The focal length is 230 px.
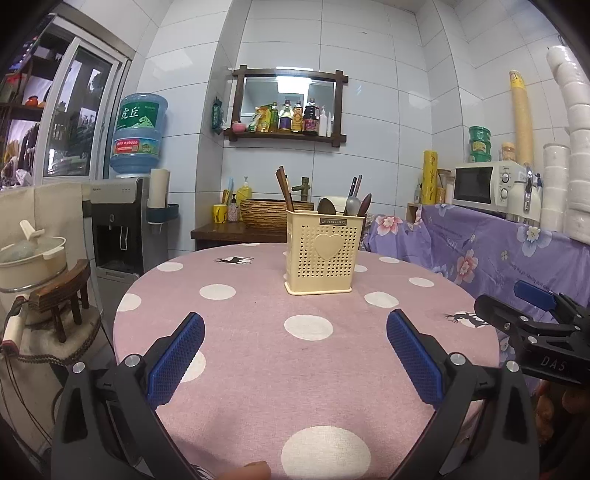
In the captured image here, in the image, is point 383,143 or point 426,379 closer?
point 426,379

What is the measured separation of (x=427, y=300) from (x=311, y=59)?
1667mm

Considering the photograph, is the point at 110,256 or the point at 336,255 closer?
the point at 336,255

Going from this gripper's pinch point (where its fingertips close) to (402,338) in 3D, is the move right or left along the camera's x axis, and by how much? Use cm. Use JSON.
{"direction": "right", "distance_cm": 5.0}

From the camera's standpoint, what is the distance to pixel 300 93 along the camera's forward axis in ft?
4.191

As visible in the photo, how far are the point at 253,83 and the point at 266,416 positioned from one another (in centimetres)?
170.5

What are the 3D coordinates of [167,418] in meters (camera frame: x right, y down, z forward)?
(-0.116, 0.154, 0.137)

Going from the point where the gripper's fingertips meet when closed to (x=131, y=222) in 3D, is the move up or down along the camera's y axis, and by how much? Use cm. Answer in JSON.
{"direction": "up", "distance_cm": 14.0}

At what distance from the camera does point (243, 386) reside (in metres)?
0.199

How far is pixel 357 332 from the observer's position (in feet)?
1.025

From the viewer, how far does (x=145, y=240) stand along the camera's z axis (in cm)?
83.9

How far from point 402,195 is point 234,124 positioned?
122.5 centimetres

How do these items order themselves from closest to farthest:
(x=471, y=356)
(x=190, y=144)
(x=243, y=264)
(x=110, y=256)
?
(x=471, y=356)
(x=243, y=264)
(x=110, y=256)
(x=190, y=144)

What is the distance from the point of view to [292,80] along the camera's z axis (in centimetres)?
124.7

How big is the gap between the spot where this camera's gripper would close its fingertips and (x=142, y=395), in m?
0.097

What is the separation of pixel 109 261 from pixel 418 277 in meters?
1.265

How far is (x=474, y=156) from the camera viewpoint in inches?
35.04

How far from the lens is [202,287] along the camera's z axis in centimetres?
42.2

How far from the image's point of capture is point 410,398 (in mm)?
179

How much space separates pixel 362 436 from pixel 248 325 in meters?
0.223

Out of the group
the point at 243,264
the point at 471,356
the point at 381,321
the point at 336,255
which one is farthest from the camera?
the point at 243,264

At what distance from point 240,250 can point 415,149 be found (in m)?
1.439

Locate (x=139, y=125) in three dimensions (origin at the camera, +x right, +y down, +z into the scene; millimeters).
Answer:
(-692, -542, 713)

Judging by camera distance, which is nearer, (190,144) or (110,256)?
(110,256)

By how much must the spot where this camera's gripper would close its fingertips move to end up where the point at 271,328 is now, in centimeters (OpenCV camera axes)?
(-3.5, 8.2, 18.6)

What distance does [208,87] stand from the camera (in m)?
0.902

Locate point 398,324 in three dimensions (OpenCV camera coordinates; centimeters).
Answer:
(4.9, 3.6, 9.6)
